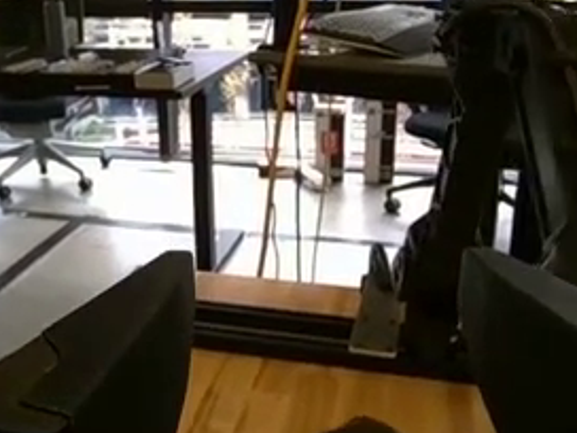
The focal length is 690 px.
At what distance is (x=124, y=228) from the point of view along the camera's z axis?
2.914 meters

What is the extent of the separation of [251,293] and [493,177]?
0.376 meters

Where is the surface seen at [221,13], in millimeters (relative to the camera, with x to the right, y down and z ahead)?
(-323, -971, 3216)

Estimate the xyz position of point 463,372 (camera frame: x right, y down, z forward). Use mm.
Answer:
(189, 168, 770)

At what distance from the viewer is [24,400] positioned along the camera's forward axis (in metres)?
0.061

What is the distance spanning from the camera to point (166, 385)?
0.090 metres

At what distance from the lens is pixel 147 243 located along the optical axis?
2.781m

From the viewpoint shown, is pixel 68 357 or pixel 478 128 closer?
pixel 68 357

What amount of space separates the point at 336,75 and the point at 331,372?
70.0 cm

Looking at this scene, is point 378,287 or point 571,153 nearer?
point 571,153

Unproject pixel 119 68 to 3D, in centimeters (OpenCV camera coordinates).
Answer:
(-54.0, -47.2, 213.9)

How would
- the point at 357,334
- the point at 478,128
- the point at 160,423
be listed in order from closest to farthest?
1. the point at 160,423
2. the point at 478,128
3. the point at 357,334

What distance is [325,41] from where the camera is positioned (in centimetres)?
140.0

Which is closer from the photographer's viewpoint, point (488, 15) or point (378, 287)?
point (488, 15)

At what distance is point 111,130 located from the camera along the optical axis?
3516 millimetres

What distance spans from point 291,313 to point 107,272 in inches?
73.10

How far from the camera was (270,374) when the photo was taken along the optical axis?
749mm

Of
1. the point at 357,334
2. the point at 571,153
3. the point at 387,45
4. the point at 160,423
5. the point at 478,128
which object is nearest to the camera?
the point at 160,423

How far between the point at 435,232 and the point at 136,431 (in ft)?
2.042

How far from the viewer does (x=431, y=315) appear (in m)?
0.787

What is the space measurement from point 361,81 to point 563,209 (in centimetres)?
92.8

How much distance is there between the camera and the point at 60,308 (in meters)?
2.318

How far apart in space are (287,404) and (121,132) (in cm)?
300.7
